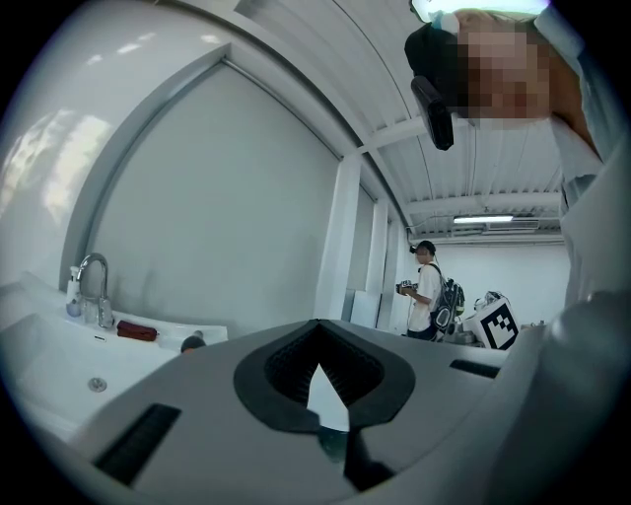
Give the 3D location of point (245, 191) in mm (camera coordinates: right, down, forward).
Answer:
(-456, -380, 872)

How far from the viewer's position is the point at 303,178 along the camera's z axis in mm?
1247

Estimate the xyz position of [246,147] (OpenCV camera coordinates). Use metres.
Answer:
(-0.479, -0.711, 0.850)

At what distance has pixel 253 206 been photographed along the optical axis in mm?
918

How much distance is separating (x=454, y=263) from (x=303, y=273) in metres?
4.532

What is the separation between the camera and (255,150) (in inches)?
35.54

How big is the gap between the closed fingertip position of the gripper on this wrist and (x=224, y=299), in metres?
0.881

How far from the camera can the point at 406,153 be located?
1.709 m

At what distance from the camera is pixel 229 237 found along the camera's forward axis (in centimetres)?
80.0

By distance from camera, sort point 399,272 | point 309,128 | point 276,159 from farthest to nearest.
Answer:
point 399,272, point 309,128, point 276,159

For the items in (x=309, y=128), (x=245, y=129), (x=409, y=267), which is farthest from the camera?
(x=409, y=267)

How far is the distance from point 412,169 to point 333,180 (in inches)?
58.28

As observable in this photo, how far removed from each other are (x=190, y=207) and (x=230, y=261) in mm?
373

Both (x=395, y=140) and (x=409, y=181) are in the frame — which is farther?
(x=409, y=181)

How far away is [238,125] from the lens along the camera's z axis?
0.780 m

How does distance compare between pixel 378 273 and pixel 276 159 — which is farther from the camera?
pixel 378 273

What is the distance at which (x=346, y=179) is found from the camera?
1.558 meters

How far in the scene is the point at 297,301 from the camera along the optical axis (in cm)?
118.5

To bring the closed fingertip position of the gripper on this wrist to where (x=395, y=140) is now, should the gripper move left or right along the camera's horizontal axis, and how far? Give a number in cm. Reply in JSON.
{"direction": "right", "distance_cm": 93.5}

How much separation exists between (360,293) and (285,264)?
1.537 metres

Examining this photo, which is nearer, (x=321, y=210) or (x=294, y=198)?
(x=294, y=198)

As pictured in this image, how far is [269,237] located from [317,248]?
20.17 inches

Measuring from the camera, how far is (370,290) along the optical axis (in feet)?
7.063

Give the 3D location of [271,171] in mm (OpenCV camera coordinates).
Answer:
(-335, -593, 1007)

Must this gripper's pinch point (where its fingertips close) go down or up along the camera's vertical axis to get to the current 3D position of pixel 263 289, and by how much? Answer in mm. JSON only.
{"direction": "down", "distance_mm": 213}

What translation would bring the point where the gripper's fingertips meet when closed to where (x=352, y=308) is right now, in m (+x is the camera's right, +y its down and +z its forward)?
(0.551, 0.848, 2.092)

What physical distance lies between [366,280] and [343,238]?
111.9cm
